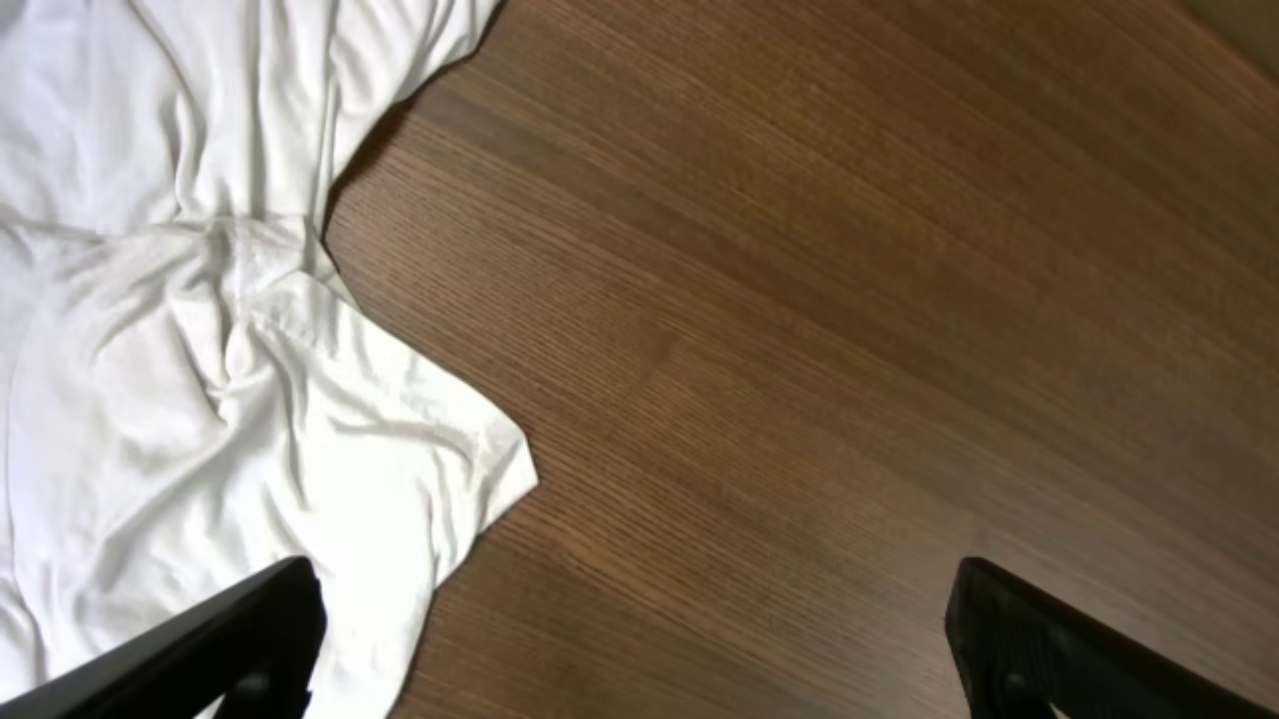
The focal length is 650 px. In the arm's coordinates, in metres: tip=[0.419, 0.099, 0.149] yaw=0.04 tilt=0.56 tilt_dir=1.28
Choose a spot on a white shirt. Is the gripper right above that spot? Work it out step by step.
White shirt: pixel (180, 360)
Spot straight below the gripper: (555, 474)
Gap right in the image ≈ -0.125 m
Gap up in the image ≈ 0.041 m
Image right, in the arm's axes = (cos(yaw), sin(yaw)) = (cos(0.04), sin(0.04)) = (0.999, 0.040)
Image up, in the arm's axes = (-sin(yaw), cos(yaw)) = (-0.040, 0.999)
Move = gap right × image right + gap up × image up = -0.125 × (0.999, 0.040) + 0.041 × (-0.040, 0.999) = (-0.127, 0.036) m
New position = tip + move = (0.419, 0.099) + (-0.127, 0.036) = (0.292, 0.135) m
Distance to move = √((-0.127)² + 0.036²) = 0.132 m
Lined up (within 0.02 m)? 0.132 ≥ 0.02, so no
